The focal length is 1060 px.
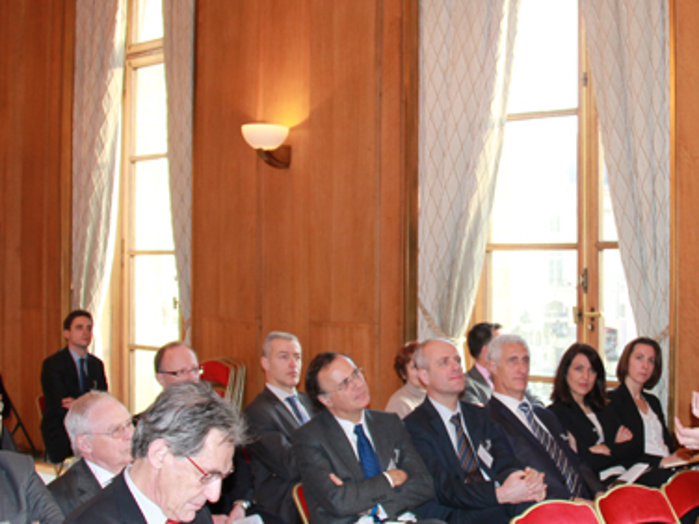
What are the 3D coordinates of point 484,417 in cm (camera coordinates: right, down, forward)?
(60, 69, 463)

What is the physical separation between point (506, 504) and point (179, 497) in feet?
7.19

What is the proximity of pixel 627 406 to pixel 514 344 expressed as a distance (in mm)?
789

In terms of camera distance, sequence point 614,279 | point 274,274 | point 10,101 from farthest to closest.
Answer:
1. point 10,101
2. point 274,274
3. point 614,279

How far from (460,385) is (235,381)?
3.55 m

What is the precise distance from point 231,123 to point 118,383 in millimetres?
2936

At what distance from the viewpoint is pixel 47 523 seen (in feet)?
11.8

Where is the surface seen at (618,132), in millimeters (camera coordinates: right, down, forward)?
(1512, -728, 5856)

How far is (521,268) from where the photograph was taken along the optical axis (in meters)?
6.78

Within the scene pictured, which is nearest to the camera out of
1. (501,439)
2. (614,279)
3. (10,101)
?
(501,439)

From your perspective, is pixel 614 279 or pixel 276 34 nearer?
pixel 614 279

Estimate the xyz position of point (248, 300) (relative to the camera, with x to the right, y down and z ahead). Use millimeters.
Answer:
(-744, 287, 8026)

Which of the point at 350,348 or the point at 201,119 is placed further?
the point at 201,119

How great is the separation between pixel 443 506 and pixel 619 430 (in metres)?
1.21

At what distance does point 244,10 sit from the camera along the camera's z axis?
26.8ft

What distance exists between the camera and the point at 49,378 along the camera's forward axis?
7446mm

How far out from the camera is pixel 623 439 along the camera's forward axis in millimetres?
5166

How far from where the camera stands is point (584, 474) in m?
4.79

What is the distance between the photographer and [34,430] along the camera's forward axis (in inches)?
400

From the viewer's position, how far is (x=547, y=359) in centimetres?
658

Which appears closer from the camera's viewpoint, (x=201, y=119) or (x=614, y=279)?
(x=614, y=279)

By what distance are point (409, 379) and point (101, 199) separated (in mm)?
4697

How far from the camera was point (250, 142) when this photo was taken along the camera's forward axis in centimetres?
760
